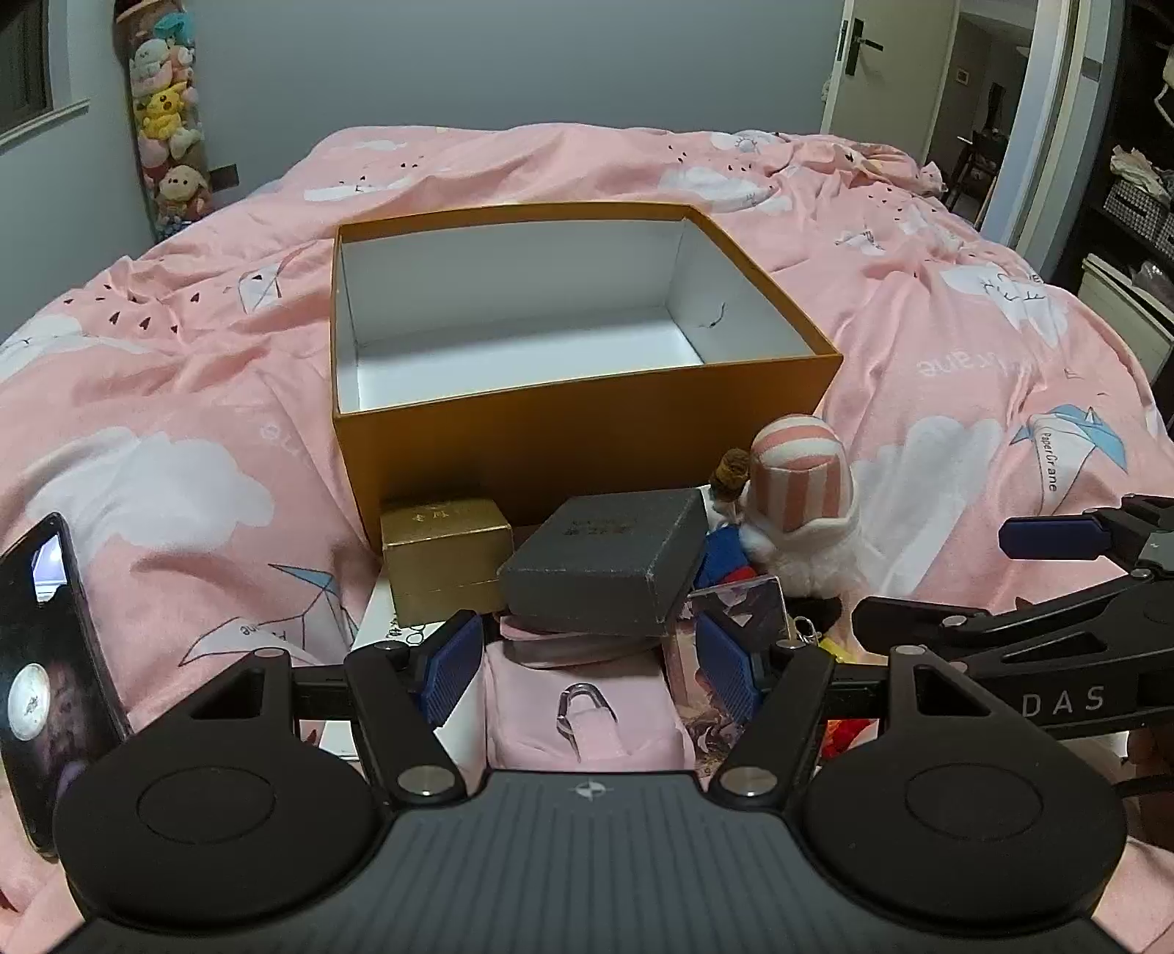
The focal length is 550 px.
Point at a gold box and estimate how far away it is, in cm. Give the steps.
Pixel: (445, 558)
Opposite edges: (384, 569), (510, 553)
Apparent size = sqrt((510 - 384)^2 + (569 - 553)^2) = 127 px
Actual size ≈ 6.2 cm
Depth = focal length * actual size / apparent size = 550 * 6.2 / 127 = 26.9 cm
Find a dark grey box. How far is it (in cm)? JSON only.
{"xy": [610, 566], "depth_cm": 23.5}
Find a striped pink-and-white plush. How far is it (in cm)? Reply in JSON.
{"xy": [800, 500], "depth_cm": 27.0}
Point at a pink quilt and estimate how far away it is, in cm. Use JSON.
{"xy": [954, 353], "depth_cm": 33.0}
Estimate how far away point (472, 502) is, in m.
0.283
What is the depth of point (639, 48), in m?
1.506
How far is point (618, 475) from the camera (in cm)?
32.6
